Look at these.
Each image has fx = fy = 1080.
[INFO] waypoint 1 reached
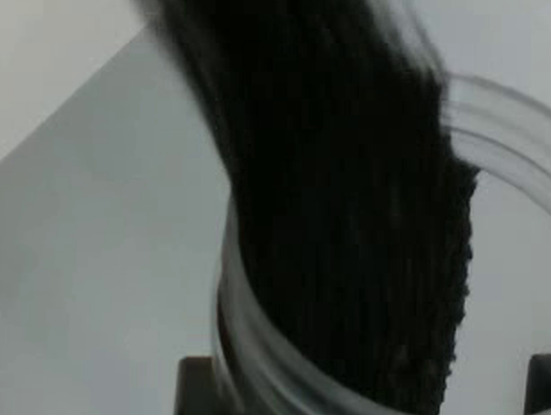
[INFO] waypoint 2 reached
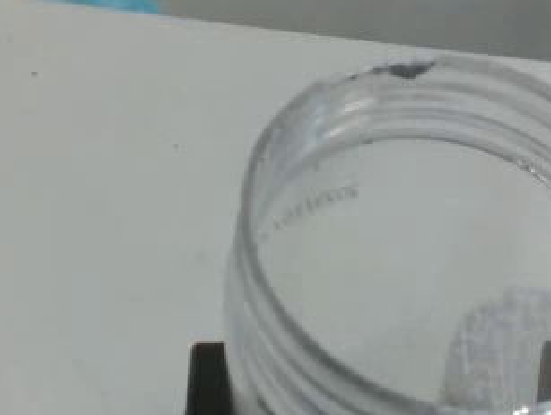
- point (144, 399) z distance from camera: 55.8 centimetres
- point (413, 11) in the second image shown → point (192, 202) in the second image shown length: 57.4 centimetres
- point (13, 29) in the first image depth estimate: 63.0 centimetres
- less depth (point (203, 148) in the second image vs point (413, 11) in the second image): point (203, 148) in the second image
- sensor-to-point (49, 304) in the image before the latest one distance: 111.8 centimetres
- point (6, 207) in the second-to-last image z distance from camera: 110.9 centimetres
